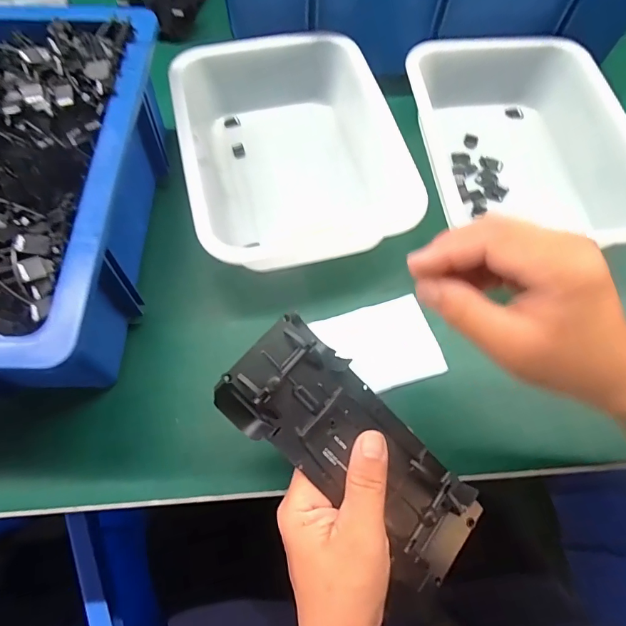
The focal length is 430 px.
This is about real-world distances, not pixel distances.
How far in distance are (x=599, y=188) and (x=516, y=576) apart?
451 millimetres

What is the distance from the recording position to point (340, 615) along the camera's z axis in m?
0.219

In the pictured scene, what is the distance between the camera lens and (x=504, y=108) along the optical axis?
18.72 inches

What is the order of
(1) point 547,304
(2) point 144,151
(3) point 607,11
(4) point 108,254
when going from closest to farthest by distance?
(1) point 547,304, (4) point 108,254, (2) point 144,151, (3) point 607,11

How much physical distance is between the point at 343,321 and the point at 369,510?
0.153m

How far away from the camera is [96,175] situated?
27.8cm

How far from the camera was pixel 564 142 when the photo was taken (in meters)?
0.439

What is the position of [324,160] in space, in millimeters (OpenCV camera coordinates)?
(11, -155, 434)

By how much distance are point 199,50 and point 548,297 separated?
1.289 ft

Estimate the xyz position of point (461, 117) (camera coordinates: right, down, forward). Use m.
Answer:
(0.163, -0.215, 0.468)

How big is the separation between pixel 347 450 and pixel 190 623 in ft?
1.133

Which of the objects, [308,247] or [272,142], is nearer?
[308,247]

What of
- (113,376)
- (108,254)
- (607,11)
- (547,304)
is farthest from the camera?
(607,11)

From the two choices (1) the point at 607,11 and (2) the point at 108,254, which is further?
(1) the point at 607,11

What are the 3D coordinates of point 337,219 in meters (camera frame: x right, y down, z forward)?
(0.023, -0.088, 0.401)

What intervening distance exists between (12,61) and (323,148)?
267mm

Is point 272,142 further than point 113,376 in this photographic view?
Yes

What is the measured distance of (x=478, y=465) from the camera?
1.166 feet

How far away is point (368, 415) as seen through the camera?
0.897 feet

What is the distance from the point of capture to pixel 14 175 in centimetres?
31.0

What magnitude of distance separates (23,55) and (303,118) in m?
0.250

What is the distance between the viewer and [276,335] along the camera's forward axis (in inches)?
10.34

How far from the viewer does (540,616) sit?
49.5 centimetres
